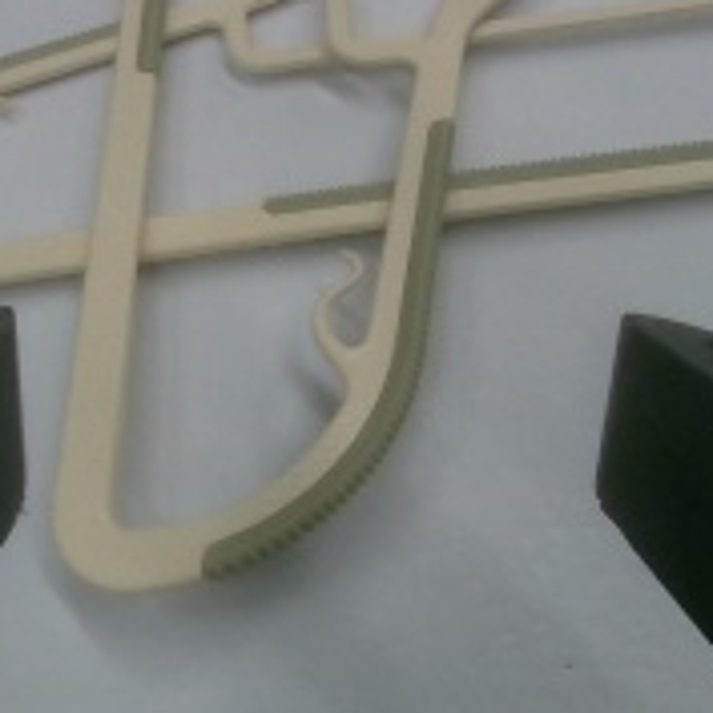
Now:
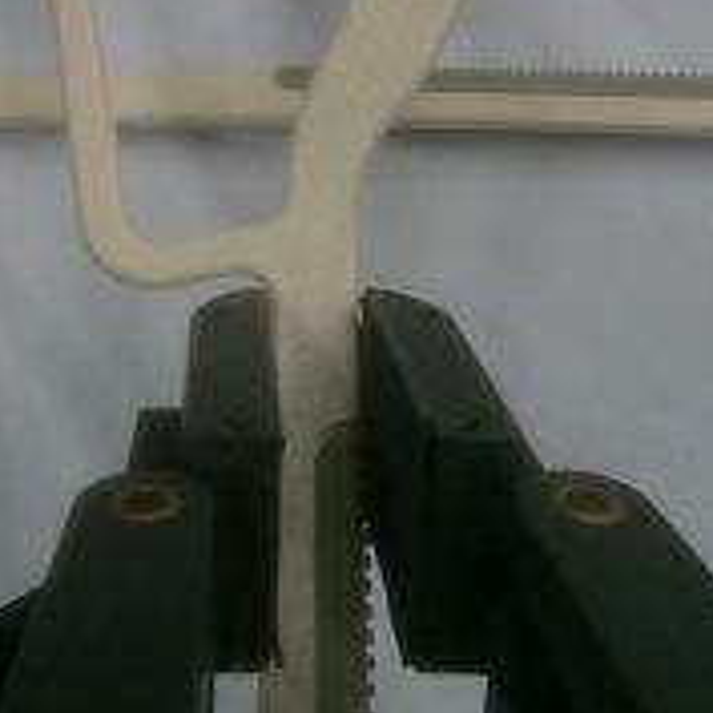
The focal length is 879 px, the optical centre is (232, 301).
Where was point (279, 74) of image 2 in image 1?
[267, 204]
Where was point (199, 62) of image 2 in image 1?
[200, 207]
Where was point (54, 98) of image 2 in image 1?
[87, 250]
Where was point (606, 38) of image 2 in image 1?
[529, 139]
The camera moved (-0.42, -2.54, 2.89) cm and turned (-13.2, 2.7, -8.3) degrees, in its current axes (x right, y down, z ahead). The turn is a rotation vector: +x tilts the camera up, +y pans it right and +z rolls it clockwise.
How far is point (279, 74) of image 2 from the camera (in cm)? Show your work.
Same point in image 1: (267, 204)
Lens distortion: small
Corrected for the turn = (267, 204) rotated by (13.2, -2.7, 8.3) degrees = (256, -6)
Shift in y = -6 - 74 = -80 px
Pixels from centre = -6 - 301 = -307 px
Depth = (focal length · move down - pixels from centre · move ahead) / shift = (879 · (-2.54) - (-307) · 2.89) / (-80) = (-2232.66 - (-887.23)) / (-80) = -1345.43 / (-80) = 16.8 cm
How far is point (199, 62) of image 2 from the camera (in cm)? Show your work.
Same point in image 1: (200, 207)
Lens distortion: small
Corrected for the turn = (200, 207) rotated by (13.2, -2.7, 8.3) degrees = (185, -14)
Shift in y = -14 - 62 = -76 px
Pixels from centre = -14 - 301 = -315 px
Depth = (focal length · move down - pixels from centre · move ahead) / shift = (879 · (-2.54) - (-315) · 2.89) / (-76) = (-2232.66 - (-910.35)) / (-76) = -1322.31 / (-76) = 17.4 cm
